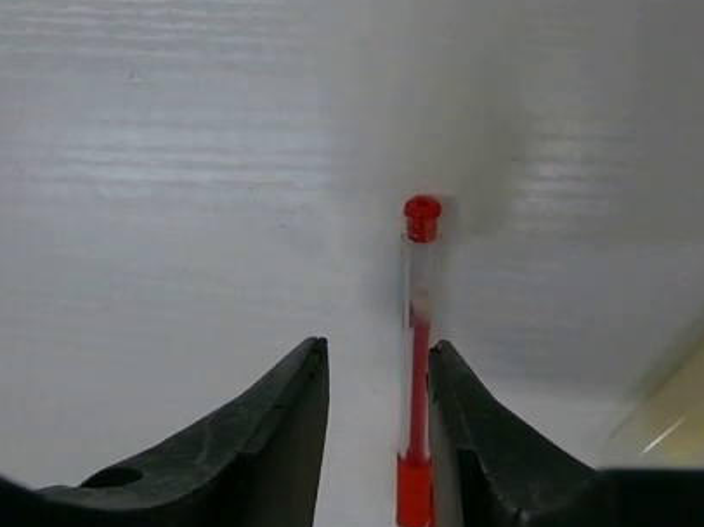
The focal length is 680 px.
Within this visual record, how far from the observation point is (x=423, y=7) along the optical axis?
12.9 centimetres

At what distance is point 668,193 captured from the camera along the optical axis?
143 mm

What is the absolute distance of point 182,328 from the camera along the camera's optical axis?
184mm

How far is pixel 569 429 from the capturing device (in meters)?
0.188

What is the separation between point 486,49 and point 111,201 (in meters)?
0.093

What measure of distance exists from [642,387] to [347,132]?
0.104 meters

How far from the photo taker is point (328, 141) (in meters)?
0.147

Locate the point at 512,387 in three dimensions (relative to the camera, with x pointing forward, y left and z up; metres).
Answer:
(0.182, -0.044, -0.034)

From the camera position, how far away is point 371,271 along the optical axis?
0.166 metres

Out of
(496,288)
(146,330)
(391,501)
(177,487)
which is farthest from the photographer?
(391,501)

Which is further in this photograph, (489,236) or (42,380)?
(42,380)

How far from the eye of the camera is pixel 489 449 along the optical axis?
0.280 ft

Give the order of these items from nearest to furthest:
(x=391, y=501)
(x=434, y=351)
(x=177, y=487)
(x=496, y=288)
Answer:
1. (x=177, y=487)
2. (x=434, y=351)
3. (x=496, y=288)
4. (x=391, y=501)

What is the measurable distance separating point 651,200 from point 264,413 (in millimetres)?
97

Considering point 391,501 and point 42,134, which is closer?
point 42,134

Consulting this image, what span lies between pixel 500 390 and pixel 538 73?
0.289 ft

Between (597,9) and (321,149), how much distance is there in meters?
0.062

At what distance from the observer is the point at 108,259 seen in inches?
6.86

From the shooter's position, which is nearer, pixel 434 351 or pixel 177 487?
pixel 177 487

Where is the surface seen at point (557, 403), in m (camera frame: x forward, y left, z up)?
(0.183, -0.056, -0.038)

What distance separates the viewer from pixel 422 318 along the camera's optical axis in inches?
6.70

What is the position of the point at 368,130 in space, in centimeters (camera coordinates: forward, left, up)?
(14.5, -0.4, 2.8)
